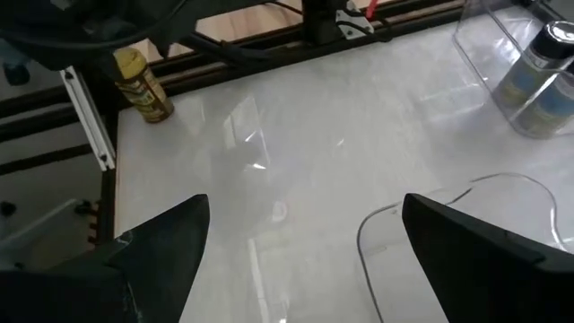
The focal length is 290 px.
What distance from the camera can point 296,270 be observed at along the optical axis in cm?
32.9

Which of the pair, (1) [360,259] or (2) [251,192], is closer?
(1) [360,259]

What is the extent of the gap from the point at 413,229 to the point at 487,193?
323 mm

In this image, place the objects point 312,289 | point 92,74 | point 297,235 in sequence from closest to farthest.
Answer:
point 312,289
point 297,235
point 92,74

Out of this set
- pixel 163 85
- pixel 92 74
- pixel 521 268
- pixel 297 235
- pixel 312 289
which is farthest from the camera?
pixel 163 85

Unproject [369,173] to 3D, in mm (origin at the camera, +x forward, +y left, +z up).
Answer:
(381, -110, -16)

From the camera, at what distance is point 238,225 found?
362 millimetres

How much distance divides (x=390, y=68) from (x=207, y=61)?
306mm

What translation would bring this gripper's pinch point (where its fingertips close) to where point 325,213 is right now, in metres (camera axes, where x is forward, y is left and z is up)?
(0.250, -0.038, -0.046)

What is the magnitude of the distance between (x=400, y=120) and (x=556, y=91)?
0.172 m

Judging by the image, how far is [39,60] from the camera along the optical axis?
0.754 feet

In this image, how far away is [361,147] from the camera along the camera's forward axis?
40.2cm

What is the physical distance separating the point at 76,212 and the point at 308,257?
140.0 cm

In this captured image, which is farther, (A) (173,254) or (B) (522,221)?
(B) (522,221)

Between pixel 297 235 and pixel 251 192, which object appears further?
pixel 251 192

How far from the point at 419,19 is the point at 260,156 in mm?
372

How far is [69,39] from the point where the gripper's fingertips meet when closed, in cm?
24.3

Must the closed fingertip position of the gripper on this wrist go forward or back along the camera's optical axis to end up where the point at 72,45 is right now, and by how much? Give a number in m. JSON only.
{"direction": "forward", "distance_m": 0.118}

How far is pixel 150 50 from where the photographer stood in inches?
20.58

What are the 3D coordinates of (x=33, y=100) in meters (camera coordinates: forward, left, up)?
(0.481, 0.418, 0.102)

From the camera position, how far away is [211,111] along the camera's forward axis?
18.10 inches

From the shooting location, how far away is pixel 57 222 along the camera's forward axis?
128.5cm

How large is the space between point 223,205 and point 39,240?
1.351 metres

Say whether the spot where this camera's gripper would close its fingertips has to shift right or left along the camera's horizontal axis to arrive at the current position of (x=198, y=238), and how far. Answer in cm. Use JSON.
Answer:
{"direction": "left", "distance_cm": 3.9}

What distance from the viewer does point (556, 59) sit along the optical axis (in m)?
0.329

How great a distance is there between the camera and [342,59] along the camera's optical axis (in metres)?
0.490

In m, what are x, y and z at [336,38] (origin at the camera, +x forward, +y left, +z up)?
(0.484, -0.086, 0.205)
